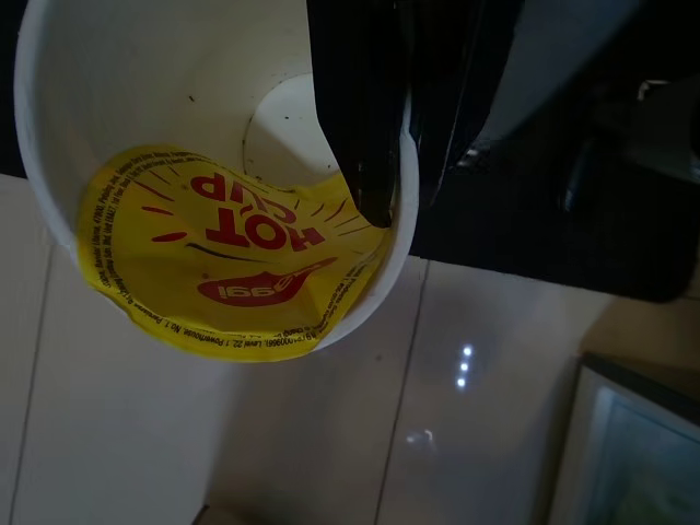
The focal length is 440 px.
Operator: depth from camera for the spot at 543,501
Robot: 69.0 centimetres
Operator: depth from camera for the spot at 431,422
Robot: 69.4 centimetres
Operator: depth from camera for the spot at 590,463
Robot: 59.5 centimetres
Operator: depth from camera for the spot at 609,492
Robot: 58.9 centimetres
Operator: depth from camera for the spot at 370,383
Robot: 69.3 centimetres
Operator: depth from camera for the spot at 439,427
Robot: 69.4 centimetres
